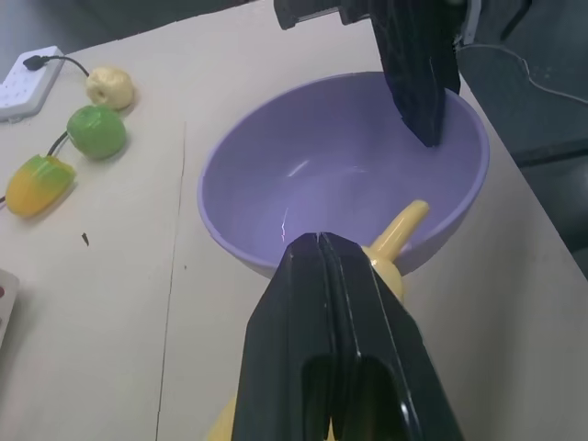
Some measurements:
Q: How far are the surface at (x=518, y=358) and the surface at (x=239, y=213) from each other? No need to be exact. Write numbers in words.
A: two hundred ten millimetres
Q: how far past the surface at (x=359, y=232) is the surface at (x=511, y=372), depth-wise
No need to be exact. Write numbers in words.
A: forty-five millimetres
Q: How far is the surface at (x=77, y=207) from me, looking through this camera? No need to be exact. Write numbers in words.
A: four hundred fifty-one millimetres
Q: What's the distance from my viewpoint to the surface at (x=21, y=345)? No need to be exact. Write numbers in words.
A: three hundred fifty millimetres
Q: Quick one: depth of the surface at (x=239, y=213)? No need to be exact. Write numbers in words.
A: two hundred one millimetres
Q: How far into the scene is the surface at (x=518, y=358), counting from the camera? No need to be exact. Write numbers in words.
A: two hundred forty-two millimetres
